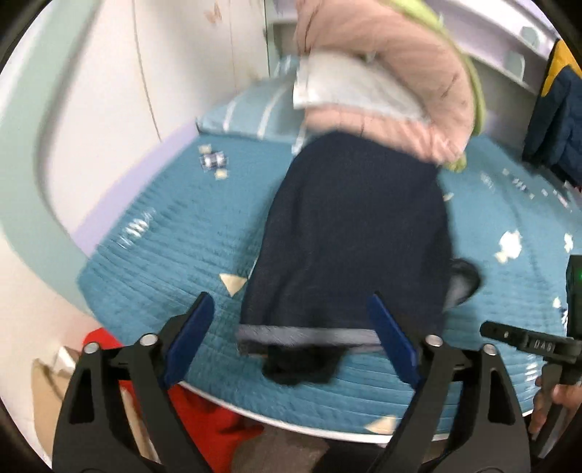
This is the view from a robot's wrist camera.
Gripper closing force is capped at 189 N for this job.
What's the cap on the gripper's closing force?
189 N

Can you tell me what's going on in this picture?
A dark piece of fabric lies on a blue-teal bed with pillows and folded bedding at the far end, while black gripper fingers reach in from the bottom and a hand holds a black device at the right.

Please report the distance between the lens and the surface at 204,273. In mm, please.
Close to 309 mm.

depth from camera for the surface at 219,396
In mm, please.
The camera is 200 mm from the surface at 219,396.

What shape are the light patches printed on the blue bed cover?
They are irregular, blotchy shapes.

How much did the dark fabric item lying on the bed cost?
The photo can't tell me that.

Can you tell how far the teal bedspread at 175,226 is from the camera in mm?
Estimated at 369 mm.

